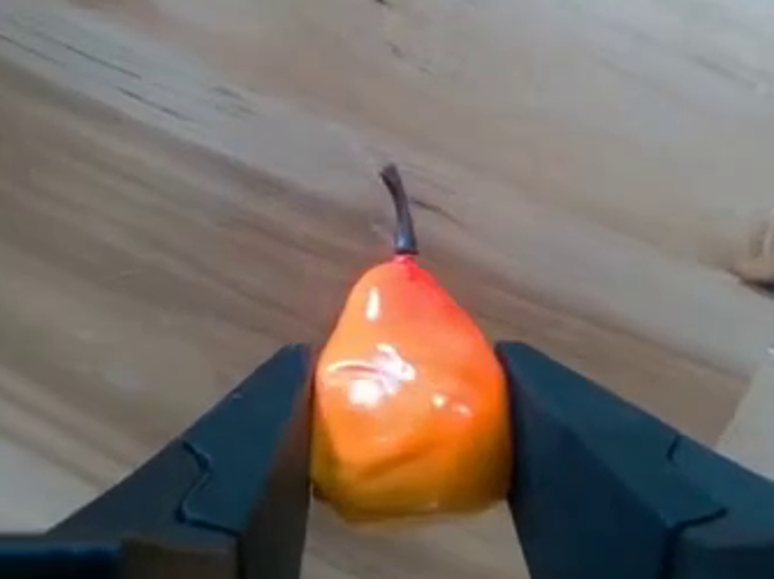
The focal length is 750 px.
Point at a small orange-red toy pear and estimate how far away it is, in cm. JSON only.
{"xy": [406, 392], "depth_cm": 9.7}
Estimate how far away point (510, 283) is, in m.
0.123
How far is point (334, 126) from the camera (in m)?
0.121
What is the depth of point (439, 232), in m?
0.122
